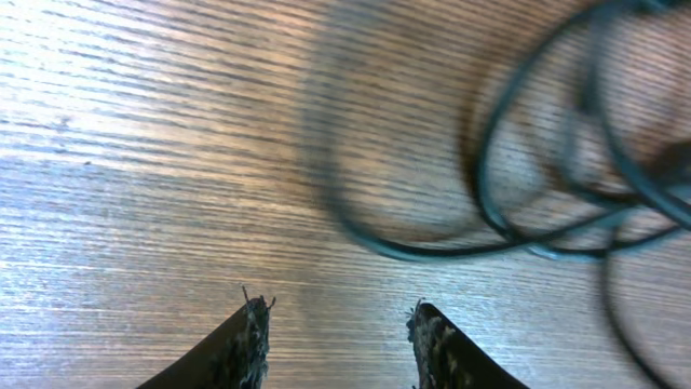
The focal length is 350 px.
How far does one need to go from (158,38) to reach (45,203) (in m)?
0.06

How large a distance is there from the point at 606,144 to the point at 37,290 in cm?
19.8

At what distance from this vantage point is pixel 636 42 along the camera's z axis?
0.12 meters

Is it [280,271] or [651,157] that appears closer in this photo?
[280,271]

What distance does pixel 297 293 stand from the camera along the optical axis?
122 millimetres

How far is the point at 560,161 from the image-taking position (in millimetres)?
130

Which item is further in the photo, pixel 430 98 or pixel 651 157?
pixel 651 157

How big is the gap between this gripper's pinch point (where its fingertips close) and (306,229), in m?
0.03

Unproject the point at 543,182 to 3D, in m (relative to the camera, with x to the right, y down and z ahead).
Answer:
(0.074, -0.005, 0.131)

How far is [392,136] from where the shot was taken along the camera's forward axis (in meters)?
0.11

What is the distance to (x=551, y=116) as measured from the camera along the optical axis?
0.12m

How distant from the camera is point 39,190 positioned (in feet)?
0.31

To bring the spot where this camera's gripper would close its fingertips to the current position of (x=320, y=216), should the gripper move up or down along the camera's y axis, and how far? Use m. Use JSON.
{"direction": "up", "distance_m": 0.027}

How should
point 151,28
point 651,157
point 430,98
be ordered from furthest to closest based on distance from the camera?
point 651,157, point 430,98, point 151,28

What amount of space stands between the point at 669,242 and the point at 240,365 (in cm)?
18.8

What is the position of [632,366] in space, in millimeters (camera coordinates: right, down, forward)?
(147, 88, 178)

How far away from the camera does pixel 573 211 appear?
13.8 centimetres

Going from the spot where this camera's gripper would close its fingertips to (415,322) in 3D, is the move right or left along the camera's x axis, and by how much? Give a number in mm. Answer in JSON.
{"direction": "right", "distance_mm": 28}

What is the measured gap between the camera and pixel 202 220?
4.22 inches

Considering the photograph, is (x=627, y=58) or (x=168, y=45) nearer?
(x=168, y=45)

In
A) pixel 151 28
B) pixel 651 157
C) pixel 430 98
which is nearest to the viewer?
pixel 151 28

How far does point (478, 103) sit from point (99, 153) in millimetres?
115

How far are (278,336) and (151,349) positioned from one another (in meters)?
0.04

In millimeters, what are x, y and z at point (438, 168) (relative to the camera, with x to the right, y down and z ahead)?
(32, -9, 119)

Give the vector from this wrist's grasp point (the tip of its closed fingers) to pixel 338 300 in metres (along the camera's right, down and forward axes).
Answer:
(-0.002, 0.004, 0.032)

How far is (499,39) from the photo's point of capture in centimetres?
11.0

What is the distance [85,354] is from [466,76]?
6.00 inches
